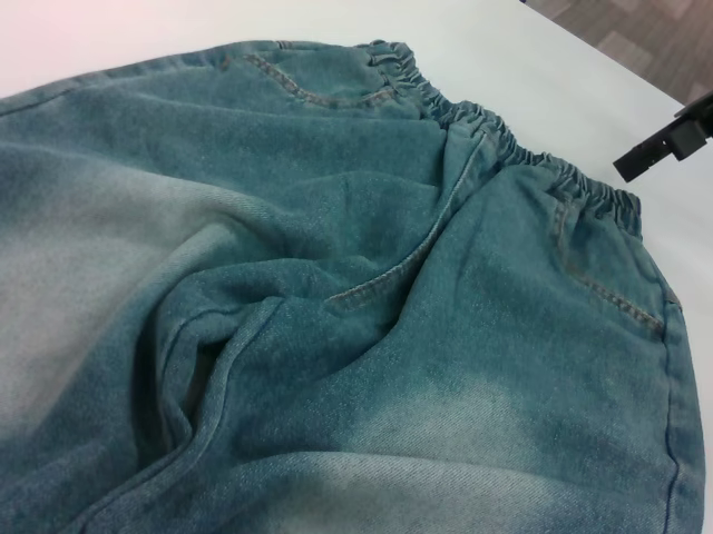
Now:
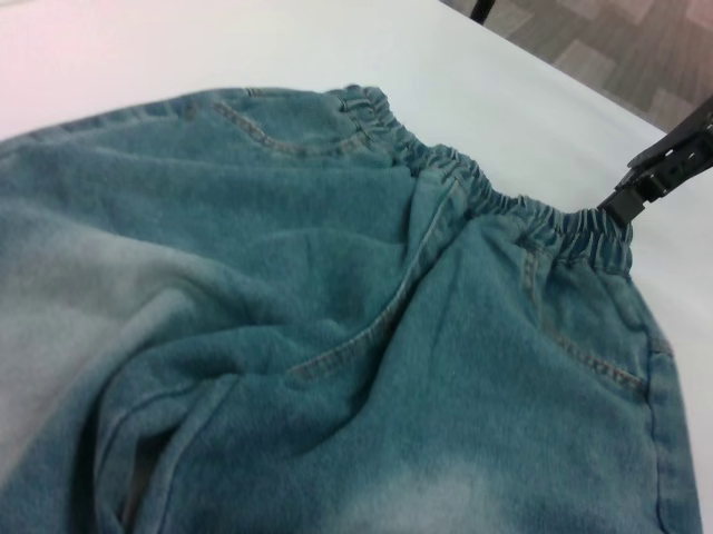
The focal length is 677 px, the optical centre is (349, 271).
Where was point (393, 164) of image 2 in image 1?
[421, 117]
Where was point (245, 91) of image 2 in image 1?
[276, 44]
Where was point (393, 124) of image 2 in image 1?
[419, 79]
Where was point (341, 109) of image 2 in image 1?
[370, 63]
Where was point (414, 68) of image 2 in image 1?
[439, 27]
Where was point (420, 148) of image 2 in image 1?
[445, 104]
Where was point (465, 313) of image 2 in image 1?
[489, 253]
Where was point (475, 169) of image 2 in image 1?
[500, 124]
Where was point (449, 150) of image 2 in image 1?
[475, 106]
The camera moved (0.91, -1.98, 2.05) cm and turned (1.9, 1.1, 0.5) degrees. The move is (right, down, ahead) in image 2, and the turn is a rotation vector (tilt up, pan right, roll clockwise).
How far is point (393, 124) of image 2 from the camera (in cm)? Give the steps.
Same point in image 1: (419, 79)
Lens distortion: small
With the camera's turn undone = (419, 79) rotated by (-1.9, -1.1, -0.5) degrees = (404, 103)
Shift in y = 103 - 124 = -21 px
Pixels from centre = 103 - 271 = -168 px
Depth = (focal length * move down - pixels from centre * move ahead) / shift = (677 * (-1.98) - (-168) * 2.05) / (-21) = (-1340.46 - (-344.4)) / (-21) = -996.06 / (-21) = 47.4 cm
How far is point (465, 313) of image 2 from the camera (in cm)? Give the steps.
Same point in image 1: (489, 253)
Lens distortion: small
With the camera's turn undone = (489, 253) rotated by (-1.9, -1.1, -0.5) degrees = (475, 274)
Shift in y = 274 - 313 = -39 px
Pixels from centre = 274 - 271 = 3 px
Depth = (focal length * move down - pixels from centre * move ahead) / shift = (677 * (-1.98) - 3 * 2.05) / (-39) = (-1340.46 - 6.15) / (-39) = -1346.61 / (-39) = 34.5 cm
